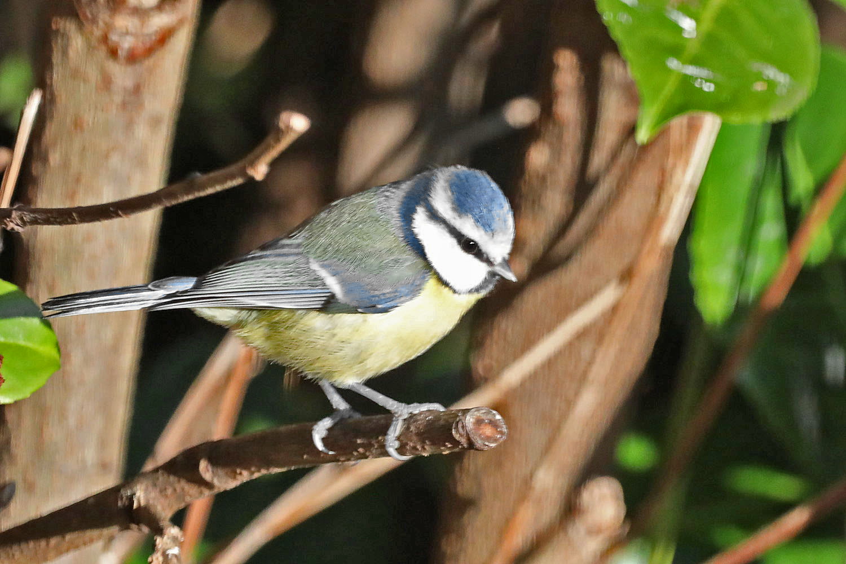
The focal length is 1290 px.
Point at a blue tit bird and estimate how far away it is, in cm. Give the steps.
Position in the image: (349, 284)
Edges: (48, 314), (512, 240)
Apparent size = √((512 - 48)² + (314 - 240)²) = 470 px
Real size ≈ 10.6 cm
Depth = focal length × real size / apparent size = 1290 × 10.6 / 470 = 29.1 cm
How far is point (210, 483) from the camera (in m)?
0.232
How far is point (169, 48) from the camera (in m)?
0.250
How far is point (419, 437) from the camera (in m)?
0.214
